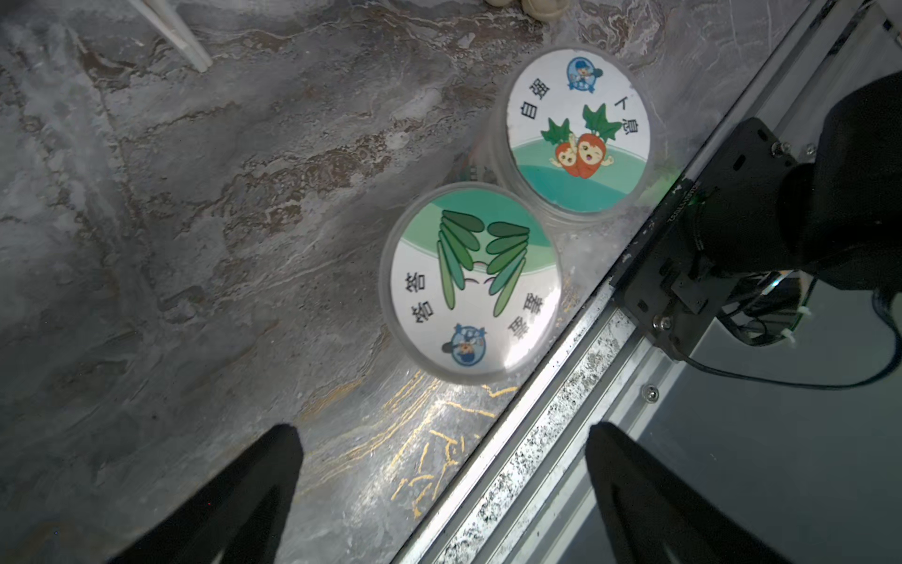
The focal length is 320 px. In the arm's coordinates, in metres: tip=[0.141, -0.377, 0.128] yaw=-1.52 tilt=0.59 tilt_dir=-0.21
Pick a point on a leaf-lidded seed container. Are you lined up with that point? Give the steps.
Leaf-lidded seed container: at (470, 282)
Where the gripper would land: (414, 363)
Error right in the image ≈ 0.017 m
Error up in the image ≈ 0.047 m
Image right, in the arm's axes = (cos(yaw), sin(yaw)) = (cos(-1.52), sin(-1.52)) = (0.051, -0.999)
Image up, in the arm's axes = (-sin(yaw), cos(yaw)) = (0.999, 0.051)
Move = error right · image right + error up · image up = 0.017 · (0.051, -0.999) + 0.047 · (0.999, 0.051) = (0.048, -0.015) m
Goal = tip + move = (0.141, -0.377) + (0.048, -0.015) = (0.189, -0.392) m
Length of the move = √(0.048² + (-0.015)²) = 0.050 m
Lined up (within 0.02 m)? 0.050 ≥ 0.02, so no
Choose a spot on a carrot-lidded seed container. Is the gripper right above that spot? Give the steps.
Carrot-lidded seed container: at (579, 129)
Where the gripper would land: (414, 363)
Error right in the image ≈ 0.071 m
Error up in the image ≈ 0.115 m
Image right, in the arm's axes = (cos(yaw), sin(yaw)) = (cos(-1.52), sin(-1.52)) = (0.051, -0.999)
Image up, in the arm's axes = (-sin(yaw), cos(yaw)) = (0.999, 0.051)
Move = error right · image right + error up · image up = 0.071 · (0.051, -0.999) + 0.115 · (0.999, 0.051) = (0.119, -0.065) m
Goal = tip + move = (0.141, -0.377) + (0.119, -0.065) = (0.260, -0.442) m
Length of the move = √(0.119² + (-0.065)²) = 0.136 m
Lined up (within 0.02 m)? 0.136 ≥ 0.02, so no
